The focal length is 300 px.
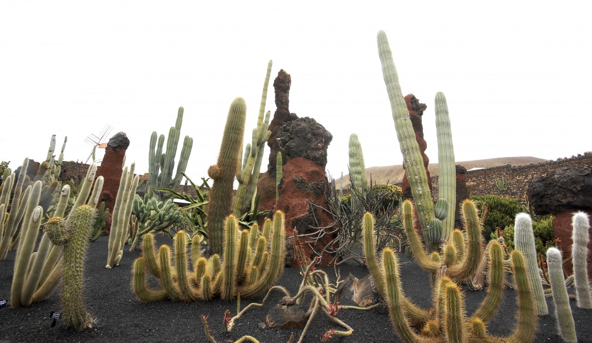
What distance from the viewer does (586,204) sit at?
3936 mm

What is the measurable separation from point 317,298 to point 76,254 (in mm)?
1639

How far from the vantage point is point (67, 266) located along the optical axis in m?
1.94

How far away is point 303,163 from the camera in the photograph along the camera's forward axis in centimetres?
500

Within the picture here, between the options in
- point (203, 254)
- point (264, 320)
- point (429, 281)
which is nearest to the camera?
point (264, 320)

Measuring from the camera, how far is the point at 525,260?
1748mm

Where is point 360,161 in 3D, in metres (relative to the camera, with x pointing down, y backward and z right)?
(-0.23, -7.00, 1.51)

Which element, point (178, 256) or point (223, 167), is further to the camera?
point (223, 167)

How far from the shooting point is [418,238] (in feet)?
7.94

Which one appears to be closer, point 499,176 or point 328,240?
point 328,240

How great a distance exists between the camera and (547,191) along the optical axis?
175 inches

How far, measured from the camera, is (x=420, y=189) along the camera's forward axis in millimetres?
5031

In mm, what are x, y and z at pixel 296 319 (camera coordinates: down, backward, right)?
(1065, -2154, 5)

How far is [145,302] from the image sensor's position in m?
2.53

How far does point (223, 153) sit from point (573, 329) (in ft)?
12.1

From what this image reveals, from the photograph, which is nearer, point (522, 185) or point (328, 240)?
point (328, 240)

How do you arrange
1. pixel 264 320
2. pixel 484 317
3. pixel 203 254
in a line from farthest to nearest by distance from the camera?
pixel 203 254 → pixel 264 320 → pixel 484 317

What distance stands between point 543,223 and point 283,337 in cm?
499

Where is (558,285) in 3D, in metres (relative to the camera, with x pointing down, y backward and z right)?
(0.88, -2.30, 2.02)

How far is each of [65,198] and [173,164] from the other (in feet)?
24.2

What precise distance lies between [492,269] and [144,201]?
5.45 m

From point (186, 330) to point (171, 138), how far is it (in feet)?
28.1

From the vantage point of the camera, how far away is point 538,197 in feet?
15.2
